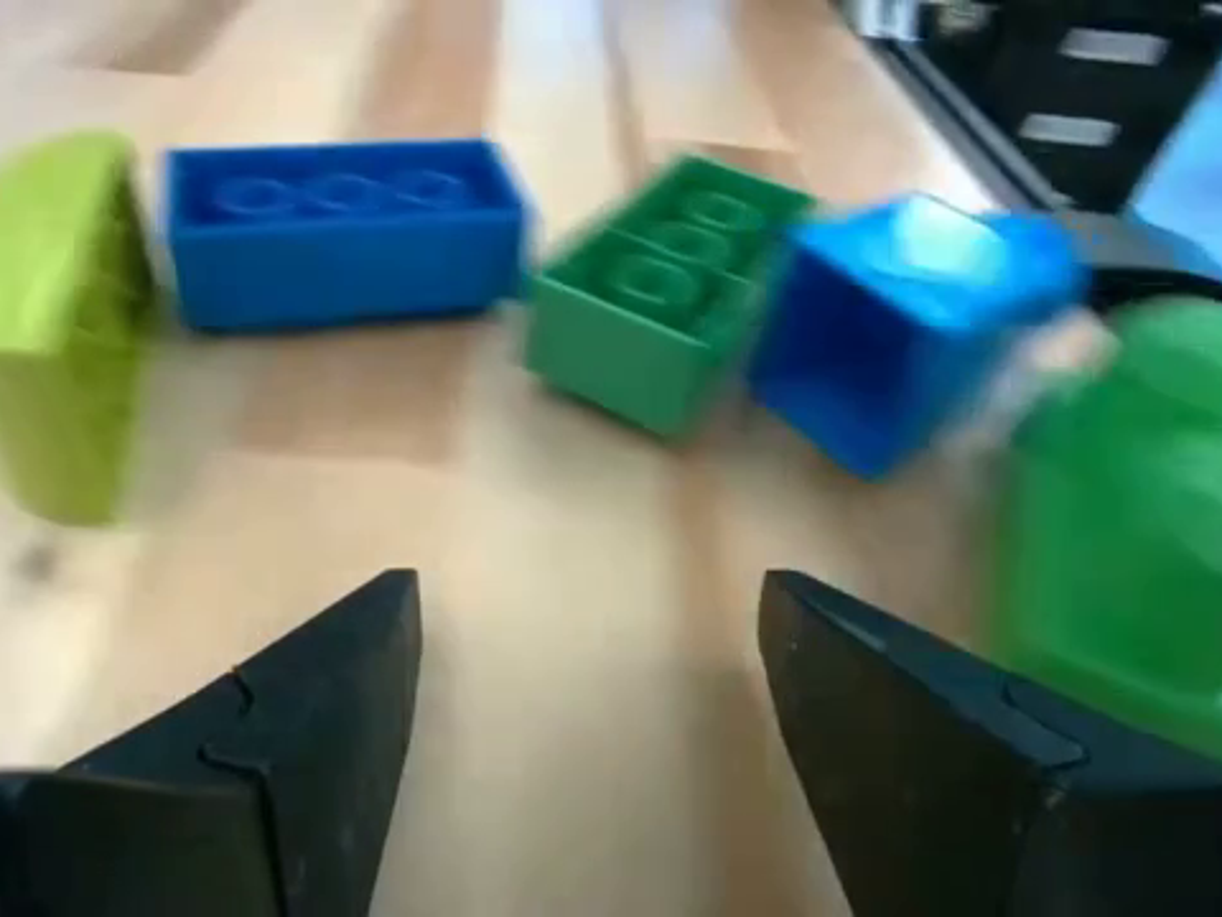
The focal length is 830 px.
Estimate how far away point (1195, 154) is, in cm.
250.4
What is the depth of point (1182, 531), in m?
0.091
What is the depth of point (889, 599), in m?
0.123
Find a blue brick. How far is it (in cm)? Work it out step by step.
Position in the image: (337, 233)
Endpoints: (169, 241), (525, 229)
Size in the image = sqrt((525 - 169)**2 + (241 - 229)**2) = 356 px
Actual size ~ 6.1 cm
Depth = focal length * actual size / size in the image = 830 * 6.1 / 356 = 14.2 cm
